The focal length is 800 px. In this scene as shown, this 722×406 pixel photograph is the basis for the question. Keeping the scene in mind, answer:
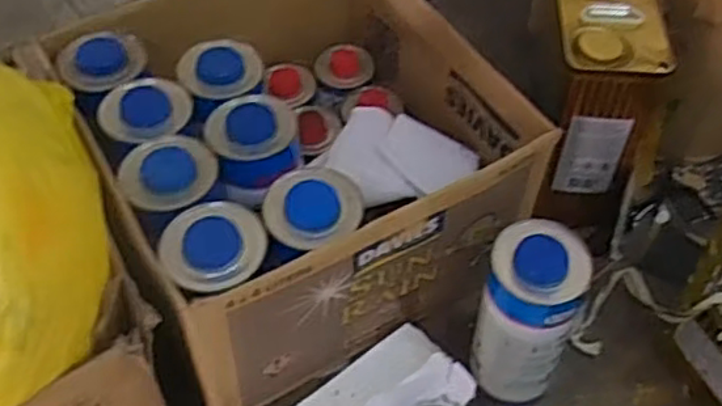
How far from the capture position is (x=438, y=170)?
0.801 m

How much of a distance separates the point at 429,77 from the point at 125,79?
1.052ft

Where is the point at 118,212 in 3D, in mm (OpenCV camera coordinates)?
(-197, 7, 664)

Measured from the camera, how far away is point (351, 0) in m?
0.935

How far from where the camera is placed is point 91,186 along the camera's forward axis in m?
0.651

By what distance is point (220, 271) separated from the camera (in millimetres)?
644

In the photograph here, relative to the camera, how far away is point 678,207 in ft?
2.980

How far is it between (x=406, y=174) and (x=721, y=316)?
0.316 m

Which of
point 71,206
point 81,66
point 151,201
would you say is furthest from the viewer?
point 81,66

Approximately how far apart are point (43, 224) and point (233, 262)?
0.151 meters

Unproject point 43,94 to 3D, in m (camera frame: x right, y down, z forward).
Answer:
(-0.269, -0.093, 0.691)

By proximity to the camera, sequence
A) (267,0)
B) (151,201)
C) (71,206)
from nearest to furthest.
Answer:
(71,206) → (151,201) → (267,0)

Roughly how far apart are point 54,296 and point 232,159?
22.8 centimetres

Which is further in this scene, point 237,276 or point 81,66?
point 81,66

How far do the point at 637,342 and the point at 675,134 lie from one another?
0.256 metres

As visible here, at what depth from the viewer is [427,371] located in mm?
660

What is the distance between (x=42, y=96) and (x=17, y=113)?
0.075 metres

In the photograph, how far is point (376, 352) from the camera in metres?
0.798

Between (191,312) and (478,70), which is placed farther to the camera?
(478,70)

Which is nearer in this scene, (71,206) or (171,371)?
(71,206)

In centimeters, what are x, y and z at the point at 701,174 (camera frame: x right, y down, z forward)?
(40.8, -3.4, 93.7)

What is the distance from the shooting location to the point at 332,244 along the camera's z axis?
0.654m

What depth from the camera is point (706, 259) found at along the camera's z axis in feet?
2.272
